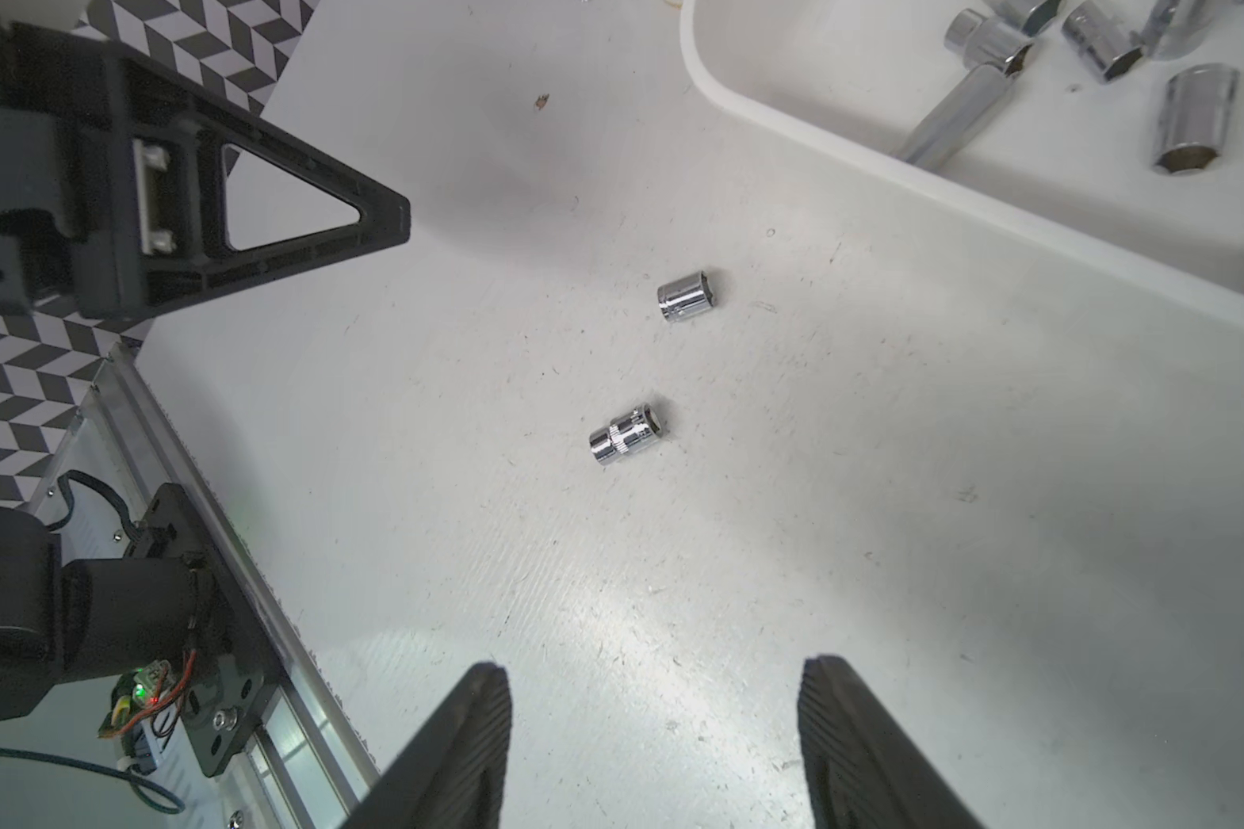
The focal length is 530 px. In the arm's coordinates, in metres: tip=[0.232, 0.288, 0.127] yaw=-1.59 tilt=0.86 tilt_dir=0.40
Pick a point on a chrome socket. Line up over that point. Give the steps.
Chrome socket: pixel (1202, 90)
Going straight down, the gripper lands at: (761, 612)
Gap right in the image ≈ 0.150 m
Gap up in the image ≈ 0.151 m
Image right, in the arm's axes = (cos(yaw), sin(yaw)) = (cos(-1.59), sin(-1.59)) = (-0.019, -1.000)
Image up, in the arm's axes = (-sin(yaw), cos(yaw)) = (1.000, -0.019)
Move = gap right × image right + gap up × image up = 0.150 × (-0.019, -1.000) + 0.151 × (1.000, -0.019) = (0.148, -0.153) m
Goal = tip + move = (0.232, 0.288) + (0.148, -0.153) = (0.380, 0.135) m
Distance to move = √(0.148² + (-0.153)²) = 0.213 m
Lined up before the move (within 0.02 m)? 0.213 ≥ 0.02, so no
